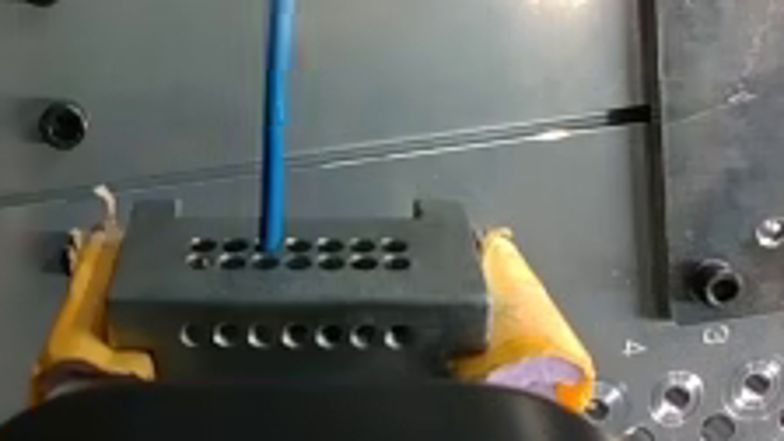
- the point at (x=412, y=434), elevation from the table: 15.3cm
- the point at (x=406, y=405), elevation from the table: 15.0cm
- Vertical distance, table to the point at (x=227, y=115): 0.0cm
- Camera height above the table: 22.5cm
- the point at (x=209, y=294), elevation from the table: 11.8cm
